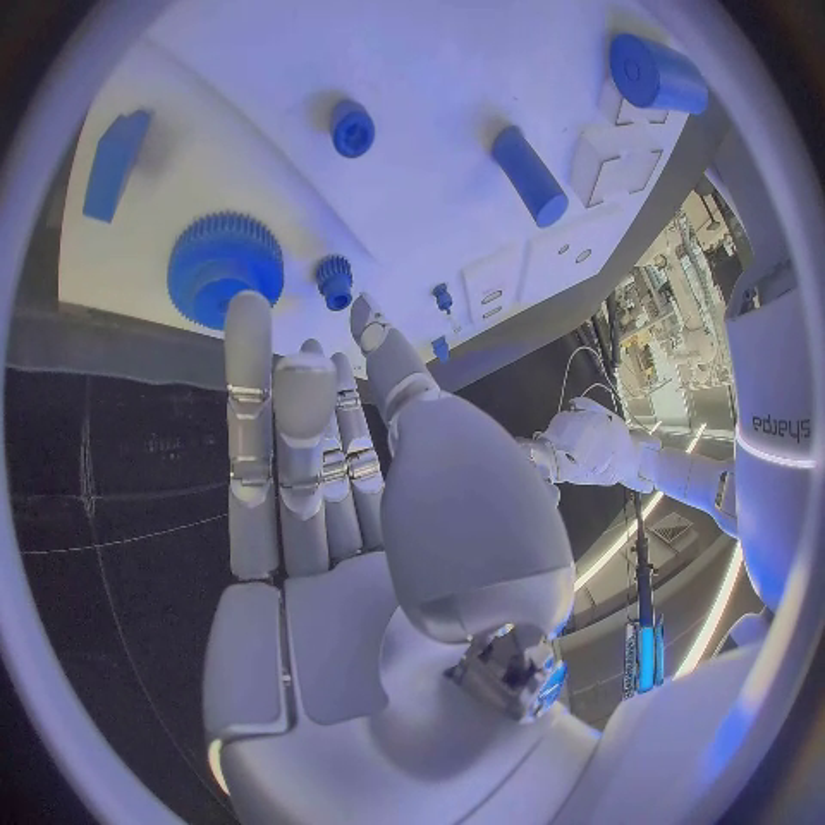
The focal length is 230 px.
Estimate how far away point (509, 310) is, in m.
0.28
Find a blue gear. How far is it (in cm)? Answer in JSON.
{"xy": [224, 265], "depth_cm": 7.5}
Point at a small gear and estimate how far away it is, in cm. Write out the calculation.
Pixel: (334, 277)
Edge pixels: (328, 256), (341, 307)
Size in pixels = √((341 - 328)² + (307 - 256)²) = 53 px
Physical size ≈ 2.7 cm
Depth = focal length · physical size / size in pixels = 230 · 2.7 / 53 = 11.7 cm
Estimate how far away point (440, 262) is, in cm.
16.3
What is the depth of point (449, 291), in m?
0.20
